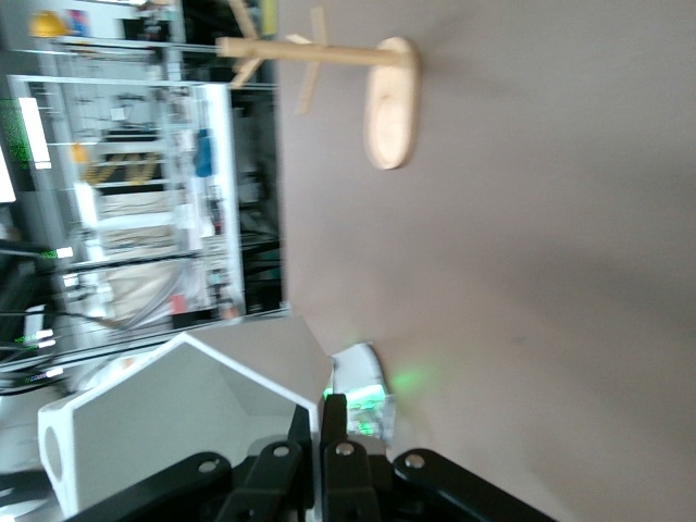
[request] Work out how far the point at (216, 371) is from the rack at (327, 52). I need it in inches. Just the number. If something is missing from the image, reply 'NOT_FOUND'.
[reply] 21.5
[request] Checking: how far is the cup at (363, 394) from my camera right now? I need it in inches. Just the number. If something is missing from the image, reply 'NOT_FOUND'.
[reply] 38.7
